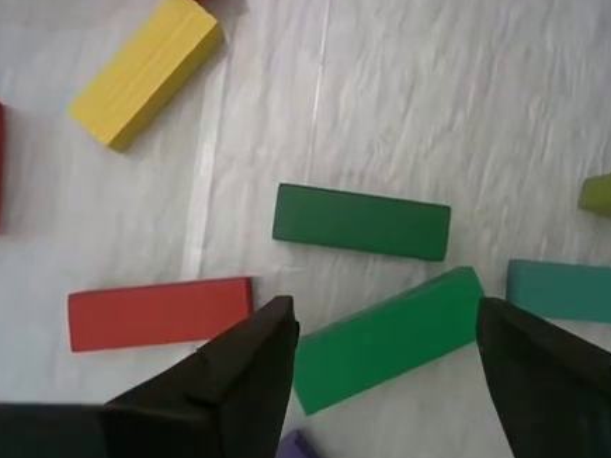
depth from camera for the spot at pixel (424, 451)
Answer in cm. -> In this image, the depth of the spot at pixel (424, 451) is roughly 20.1 cm.
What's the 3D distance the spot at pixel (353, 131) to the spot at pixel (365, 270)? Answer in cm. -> The estimated distance from the spot at pixel (365, 270) to the spot at pixel (353, 131) is 6.4 cm.
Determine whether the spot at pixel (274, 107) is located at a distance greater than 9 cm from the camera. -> Yes
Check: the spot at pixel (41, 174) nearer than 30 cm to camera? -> Yes
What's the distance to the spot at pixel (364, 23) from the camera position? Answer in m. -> The spot at pixel (364, 23) is at a depth of 0.213 m.
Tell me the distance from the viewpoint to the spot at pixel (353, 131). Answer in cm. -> The z-distance from the camera to the spot at pixel (353, 131) is 21.0 cm.
